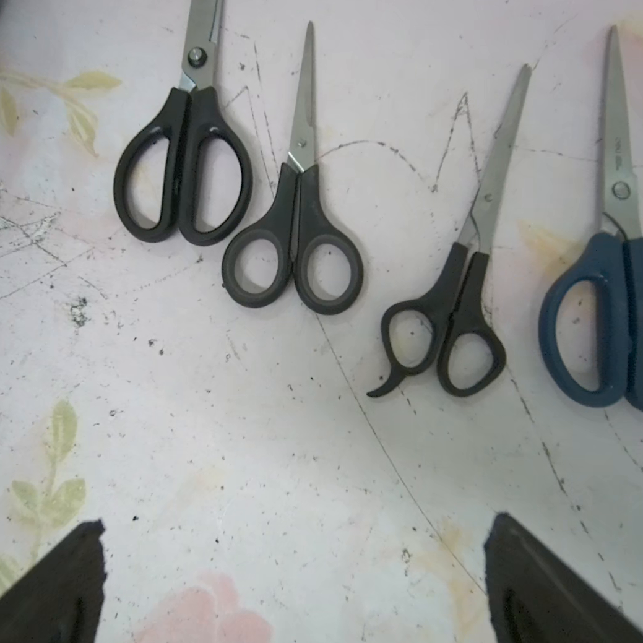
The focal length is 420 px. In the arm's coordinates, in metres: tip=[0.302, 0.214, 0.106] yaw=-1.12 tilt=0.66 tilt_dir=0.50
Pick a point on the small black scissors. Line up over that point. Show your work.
Small black scissors: at (190, 122)
Where the gripper would land: (298, 473)
Offset right in the image: about -0.053 m
Offset up in the image: about 0.154 m
Image right, in the arm's axes = (cos(yaw), sin(yaw)) = (cos(-1.12), sin(-1.12)) = (0.436, -0.900)
Image up, in the arm's axes = (-sin(yaw), cos(yaw)) = (0.900, 0.436)
Move = offset right * image right + offset up * image up = -0.053 * (0.436, -0.900) + 0.154 * (0.900, 0.436) = (0.115, 0.115) m
New position = tip + move = (0.302, 0.214) + (0.115, 0.115) = (0.417, 0.329) m
Length of the move = sqrt(0.115^2 + 0.115^2) = 0.163 m
Lined up before the move (within 0.02 m)? 0.163 >= 0.02, so no
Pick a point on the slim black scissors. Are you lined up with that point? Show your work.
Slim black scissors: at (450, 307)
Where the gripper would land: (298, 473)
Offset right in the image: about 0.067 m
Offset up in the image: about 0.068 m
Image right, in the arm's axes = (cos(yaw), sin(yaw)) = (cos(-1.12), sin(-1.12)) = (0.436, -0.900)
Image up, in the arm's axes = (-sin(yaw), cos(yaw)) = (0.900, 0.436)
Move = offset right * image right + offset up * image up = 0.067 * (0.436, -0.900) + 0.068 * (0.900, 0.436) = (0.090, -0.031) m
New position = tip + move = (0.302, 0.214) + (0.090, -0.031) = (0.392, 0.183) m
Length of the move = sqrt(0.090^2 + (-0.031)^2) = 0.095 m
Lined up (within 0.02 m)? 0.095 >= 0.02, so no
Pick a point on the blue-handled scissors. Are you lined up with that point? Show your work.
Blue-handled scissors: at (619, 261)
Where the gripper would land: (298, 473)
Offset right in the image: about 0.138 m
Offset up in the image: about 0.086 m
Image right, in the arm's axes = (cos(yaw), sin(yaw)) = (cos(-1.12), sin(-1.12)) = (0.436, -0.900)
Image up, in the arm's axes = (-sin(yaw), cos(yaw)) = (0.900, 0.436)
Move = offset right * image right + offset up * image up = 0.138 * (0.436, -0.900) + 0.086 * (0.900, 0.436) = (0.138, -0.087) m
New position = tip + move = (0.302, 0.214) + (0.138, -0.087) = (0.440, 0.127) m
Length of the move = sqrt(0.138^2 + (-0.087)^2) = 0.163 m
Lined up (within 0.02 m)? 0.163 >= 0.02, so no
